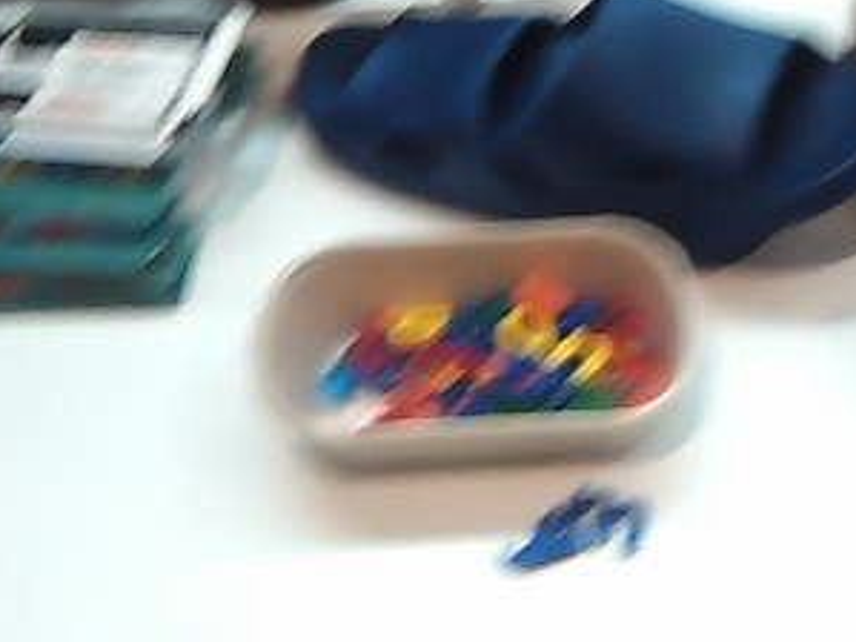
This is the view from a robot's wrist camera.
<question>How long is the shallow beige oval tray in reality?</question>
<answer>~0.189 metres</answer>
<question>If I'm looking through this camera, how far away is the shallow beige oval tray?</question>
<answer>~0.604 metres</answer>
